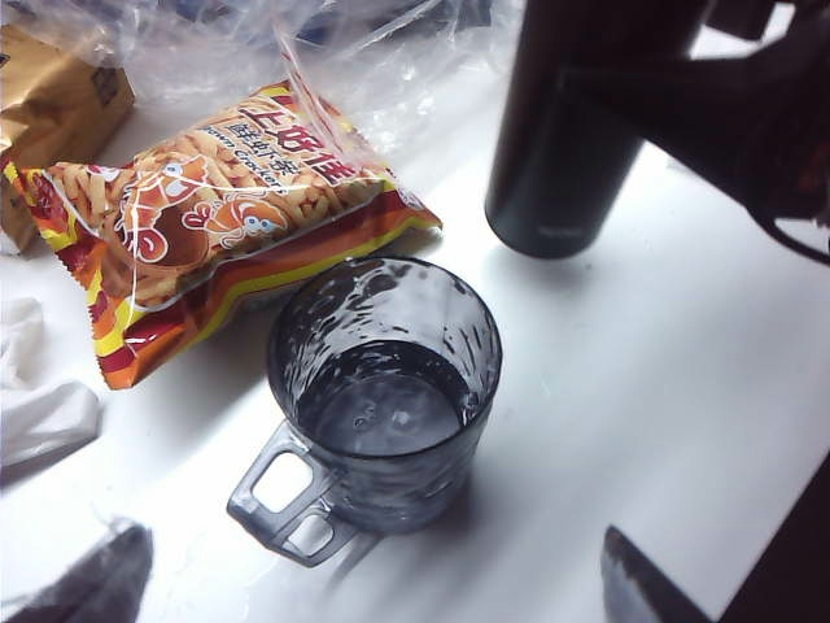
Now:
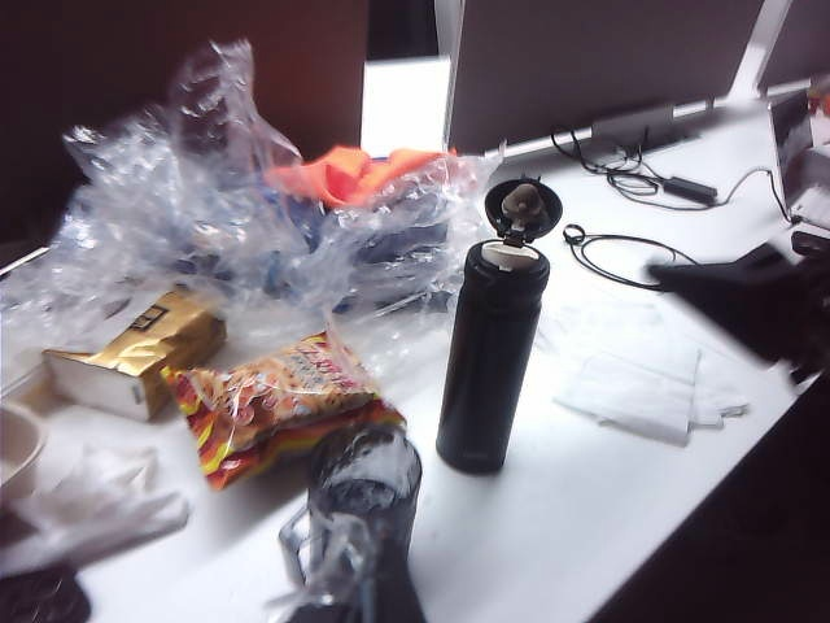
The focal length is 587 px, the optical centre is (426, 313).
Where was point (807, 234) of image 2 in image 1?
out of view
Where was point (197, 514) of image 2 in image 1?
[117, 411]
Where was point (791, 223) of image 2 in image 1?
out of view
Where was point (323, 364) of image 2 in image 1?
[291, 134]
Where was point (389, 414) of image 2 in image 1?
[414, 215]
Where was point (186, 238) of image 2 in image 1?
out of view
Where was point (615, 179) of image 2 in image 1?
out of view
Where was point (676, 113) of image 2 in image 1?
out of view
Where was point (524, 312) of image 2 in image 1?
out of view
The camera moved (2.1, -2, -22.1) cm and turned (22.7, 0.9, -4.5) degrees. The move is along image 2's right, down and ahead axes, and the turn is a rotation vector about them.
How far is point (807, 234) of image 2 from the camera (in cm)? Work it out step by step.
In image 1: out of view, so can't triangulate
Estimated depth ≈ 102.7 cm
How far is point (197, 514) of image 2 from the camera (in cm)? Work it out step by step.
In image 1: (117, 411)
Lens distortion: small
With the camera's turn undone = (117, 411) rotated by (-22.7, -0.9, 4.5) degrees = (38, 653)
Parallax in x = 38 - 197 = -159 px
Pixels from centre = 38 - 426 = -388 px
Depth = (focal length * move right - pixels from centre * move ahead) / parallax = (587 * 2.1 - (-388) * (-22.1)) / (-159) = (1232.7 - 8574.8) / (-159) = -7342.1 / (-159) = 46.2 cm
